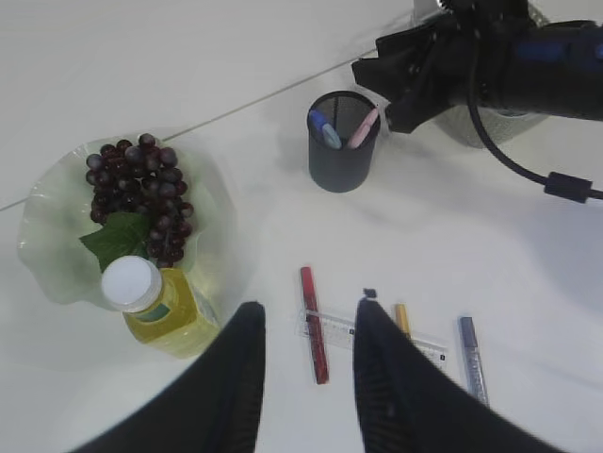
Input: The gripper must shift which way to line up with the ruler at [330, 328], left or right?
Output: right
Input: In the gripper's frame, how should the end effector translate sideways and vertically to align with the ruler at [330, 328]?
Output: right by 27 mm, down by 241 mm
